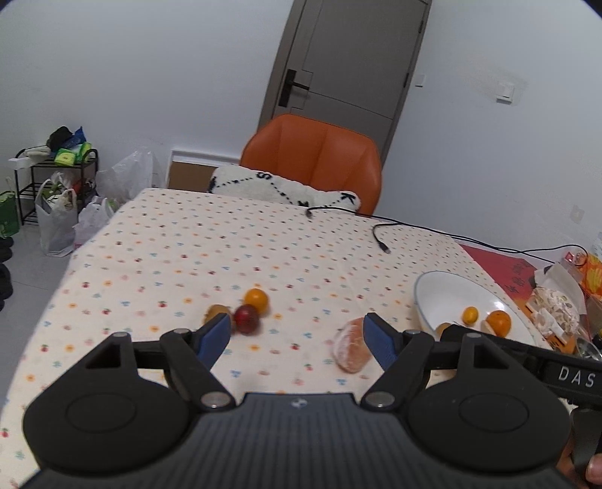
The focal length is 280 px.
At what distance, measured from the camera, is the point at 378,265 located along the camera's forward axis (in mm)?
424

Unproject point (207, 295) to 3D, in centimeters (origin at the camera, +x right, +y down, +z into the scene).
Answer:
(-9.2, 4.4, 27.0)

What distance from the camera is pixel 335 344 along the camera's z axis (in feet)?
0.80

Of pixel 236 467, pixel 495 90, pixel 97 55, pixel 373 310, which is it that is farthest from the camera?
pixel 97 55

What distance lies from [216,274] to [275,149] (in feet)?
2.35

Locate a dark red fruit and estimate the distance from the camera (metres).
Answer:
(247,319), 0.233 metres

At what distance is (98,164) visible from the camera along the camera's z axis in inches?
54.90

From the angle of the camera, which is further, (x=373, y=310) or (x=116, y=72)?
(x=116, y=72)

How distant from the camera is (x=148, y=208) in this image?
1.276ft

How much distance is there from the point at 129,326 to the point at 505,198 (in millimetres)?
1258

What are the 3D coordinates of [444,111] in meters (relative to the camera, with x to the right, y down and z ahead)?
(0.807, -0.780, 1.264)

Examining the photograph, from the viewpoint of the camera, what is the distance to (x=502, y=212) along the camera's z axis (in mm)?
930

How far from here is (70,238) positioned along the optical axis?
117.0 centimetres

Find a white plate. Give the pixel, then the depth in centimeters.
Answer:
[448, 286], 36.4 centimeters

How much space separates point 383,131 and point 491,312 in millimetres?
1667

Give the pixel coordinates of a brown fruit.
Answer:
[216, 312]

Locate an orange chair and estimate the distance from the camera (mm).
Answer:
(312, 162), 952 mm

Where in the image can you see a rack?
(33,187)

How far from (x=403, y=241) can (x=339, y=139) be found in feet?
1.77

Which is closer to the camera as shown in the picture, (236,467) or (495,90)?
(236,467)

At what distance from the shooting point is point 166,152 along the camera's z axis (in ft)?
4.93

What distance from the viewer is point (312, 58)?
4.524 ft
